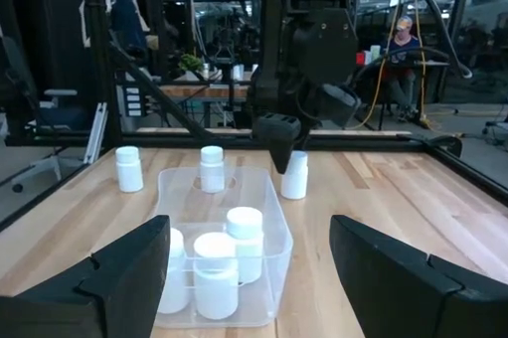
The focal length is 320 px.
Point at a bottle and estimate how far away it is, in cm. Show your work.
Location: (127, 155)
Edge pixels: (126, 146), (132, 192)
Span in the image = √((132 - 126)² + (192 - 146)²) = 46 px
Actual span ≈ 7.7 cm
Distance from the camera = focal length · actual span / span in the image = 320 · 7.7 / 46 = 53.6 cm
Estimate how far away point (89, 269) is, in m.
0.068
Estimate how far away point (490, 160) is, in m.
2.662
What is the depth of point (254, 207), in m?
0.416
